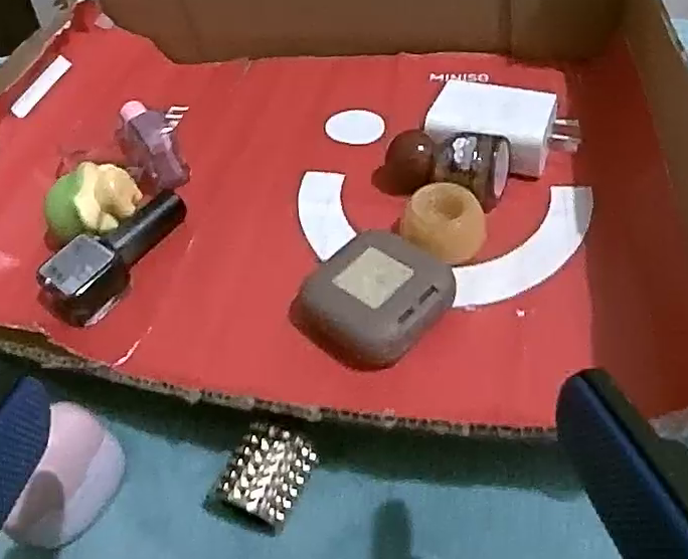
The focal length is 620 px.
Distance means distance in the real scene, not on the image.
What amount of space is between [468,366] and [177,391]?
0.335 feet

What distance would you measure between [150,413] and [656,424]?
0.571 feet

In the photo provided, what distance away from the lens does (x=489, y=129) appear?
10.65 inches

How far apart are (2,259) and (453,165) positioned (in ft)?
0.75

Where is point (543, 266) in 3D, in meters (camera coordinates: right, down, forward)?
(0.082, -0.004, 0.244)

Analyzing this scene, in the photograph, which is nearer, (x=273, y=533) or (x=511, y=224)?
(x=273, y=533)

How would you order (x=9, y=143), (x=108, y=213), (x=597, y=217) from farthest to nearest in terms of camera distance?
(x=9, y=143) → (x=108, y=213) → (x=597, y=217)

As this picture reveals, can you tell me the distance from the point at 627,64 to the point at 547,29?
5.8 cm

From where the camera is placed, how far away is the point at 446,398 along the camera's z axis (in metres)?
0.21

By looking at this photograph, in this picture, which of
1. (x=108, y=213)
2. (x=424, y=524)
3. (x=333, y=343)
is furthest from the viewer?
(x=108, y=213)

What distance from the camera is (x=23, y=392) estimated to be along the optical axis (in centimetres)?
9.5

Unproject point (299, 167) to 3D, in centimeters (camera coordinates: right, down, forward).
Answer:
(-2.2, -5.6, 30.7)

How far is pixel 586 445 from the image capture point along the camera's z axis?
0.328 ft

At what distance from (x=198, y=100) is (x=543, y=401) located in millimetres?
282

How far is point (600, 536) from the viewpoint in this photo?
0.17m

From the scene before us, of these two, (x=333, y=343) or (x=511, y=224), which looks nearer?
(x=333, y=343)

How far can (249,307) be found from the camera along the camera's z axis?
0.25m

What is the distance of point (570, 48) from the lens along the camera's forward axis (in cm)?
33.5

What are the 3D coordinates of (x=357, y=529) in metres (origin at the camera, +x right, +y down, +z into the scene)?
(0.005, 0.081, 0.187)

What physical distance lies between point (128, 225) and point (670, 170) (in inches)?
9.36

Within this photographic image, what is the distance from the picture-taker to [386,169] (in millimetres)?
301

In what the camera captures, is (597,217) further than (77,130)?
No

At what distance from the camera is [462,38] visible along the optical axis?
0.35 m
